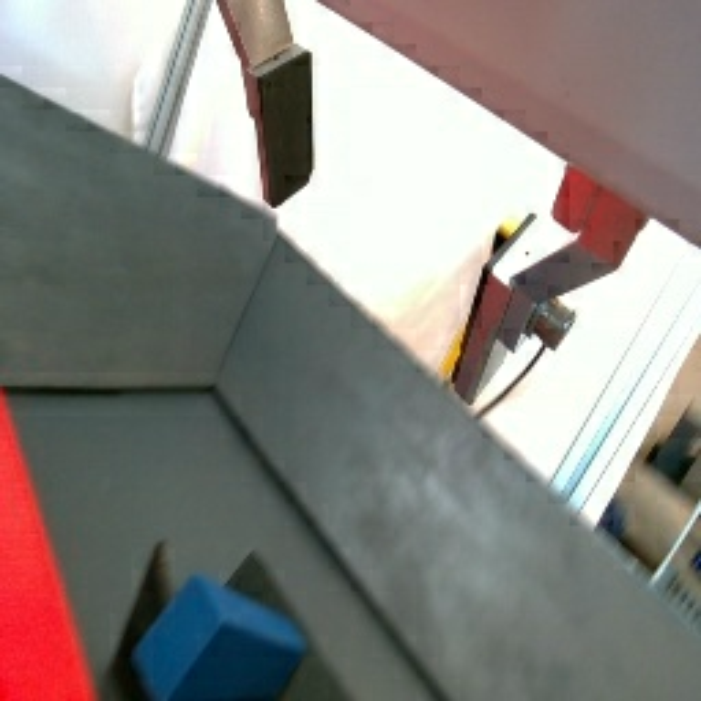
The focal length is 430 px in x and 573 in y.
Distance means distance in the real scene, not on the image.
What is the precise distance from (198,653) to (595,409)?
20.08 inches

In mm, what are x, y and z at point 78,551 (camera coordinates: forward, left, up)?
(294, 183, -103)

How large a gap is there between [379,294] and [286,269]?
151 mm

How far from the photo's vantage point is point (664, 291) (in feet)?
1.653

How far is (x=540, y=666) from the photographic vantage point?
384 mm

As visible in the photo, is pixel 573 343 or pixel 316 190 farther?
pixel 316 190

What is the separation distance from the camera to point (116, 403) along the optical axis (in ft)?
1.397

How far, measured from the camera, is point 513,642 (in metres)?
0.394

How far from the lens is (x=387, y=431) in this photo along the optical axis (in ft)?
1.639

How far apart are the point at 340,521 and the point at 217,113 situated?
75.5 centimetres

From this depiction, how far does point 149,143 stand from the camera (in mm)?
938

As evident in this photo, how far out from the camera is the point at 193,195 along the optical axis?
53.3 cm

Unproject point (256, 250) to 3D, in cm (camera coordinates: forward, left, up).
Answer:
(62.1, 12.5, 11.2)

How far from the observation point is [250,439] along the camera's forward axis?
1.654 feet

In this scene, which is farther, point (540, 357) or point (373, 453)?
point (540, 357)

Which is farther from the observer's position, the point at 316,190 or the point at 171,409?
the point at 316,190

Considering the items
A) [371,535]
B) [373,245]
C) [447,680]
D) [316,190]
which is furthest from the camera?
[316,190]

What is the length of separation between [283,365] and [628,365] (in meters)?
0.414

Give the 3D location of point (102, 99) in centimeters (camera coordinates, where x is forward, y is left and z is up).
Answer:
(89.8, 50.7, 40.2)

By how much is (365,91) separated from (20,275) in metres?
0.561

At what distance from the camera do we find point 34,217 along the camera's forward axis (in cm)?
38.0

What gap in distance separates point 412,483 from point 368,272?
30.4 centimetres

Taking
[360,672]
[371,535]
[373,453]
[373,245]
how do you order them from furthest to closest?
1. [373,245]
2. [373,453]
3. [371,535]
4. [360,672]
